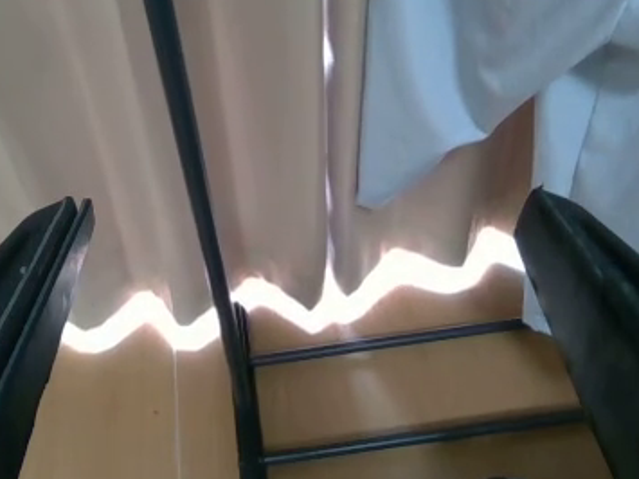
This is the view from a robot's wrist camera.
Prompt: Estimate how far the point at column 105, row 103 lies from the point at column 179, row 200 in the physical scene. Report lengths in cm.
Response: My estimate is 16.1 cm.

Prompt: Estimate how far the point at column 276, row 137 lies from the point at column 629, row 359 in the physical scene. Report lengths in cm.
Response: My estimate is 57.1 cm.

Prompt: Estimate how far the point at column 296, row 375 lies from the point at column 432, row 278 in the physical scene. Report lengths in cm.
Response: My estimate is 27.6 cm.

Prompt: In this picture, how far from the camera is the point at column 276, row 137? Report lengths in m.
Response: The point at column 276, row 137 sits about 0.673 m away.

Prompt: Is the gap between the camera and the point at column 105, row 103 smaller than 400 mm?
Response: No.

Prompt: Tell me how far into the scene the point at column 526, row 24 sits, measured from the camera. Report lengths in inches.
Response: Approximately 18.1 in.

